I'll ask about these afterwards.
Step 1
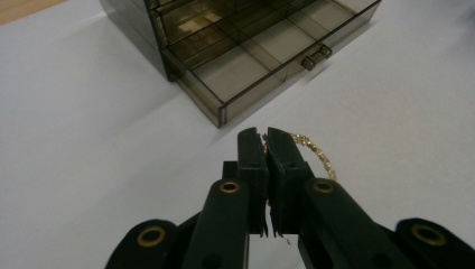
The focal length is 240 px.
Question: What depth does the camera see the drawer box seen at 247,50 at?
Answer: About 25.0 cm

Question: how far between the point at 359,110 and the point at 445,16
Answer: About 20.4 cm

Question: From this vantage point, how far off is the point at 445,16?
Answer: About 29.4 cm

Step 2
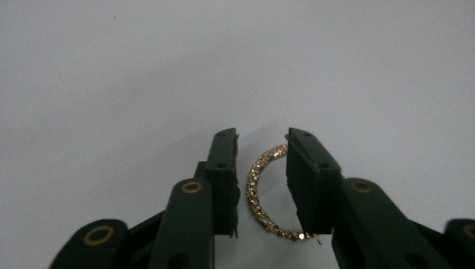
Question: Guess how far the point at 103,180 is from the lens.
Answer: About 11.1 cm

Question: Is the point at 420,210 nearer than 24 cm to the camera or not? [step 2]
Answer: Yes

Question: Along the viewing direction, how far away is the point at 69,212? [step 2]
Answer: About 10.5 cm

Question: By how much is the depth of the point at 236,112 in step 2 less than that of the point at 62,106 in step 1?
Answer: 8.2 cm

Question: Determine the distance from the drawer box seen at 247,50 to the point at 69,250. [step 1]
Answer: About 22.0 cm

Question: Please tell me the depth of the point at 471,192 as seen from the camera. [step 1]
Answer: About 18.1 cm

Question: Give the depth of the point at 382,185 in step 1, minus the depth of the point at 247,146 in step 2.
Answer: 6.1 cm

